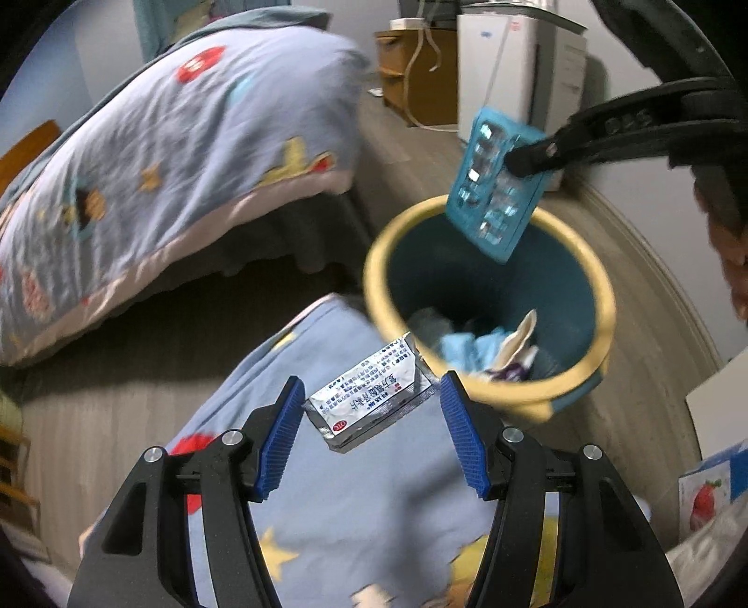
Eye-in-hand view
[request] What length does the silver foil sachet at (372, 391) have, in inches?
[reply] I make the silver foil sachet at (372, 391) about 2.2 inches.
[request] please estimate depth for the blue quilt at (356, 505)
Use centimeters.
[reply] I'd say 18.0 centimeters.
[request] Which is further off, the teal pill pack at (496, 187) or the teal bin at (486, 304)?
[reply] That would be the teal bin.
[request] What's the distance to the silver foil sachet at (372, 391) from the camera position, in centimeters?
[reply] Approximately 11.7 centimeters.
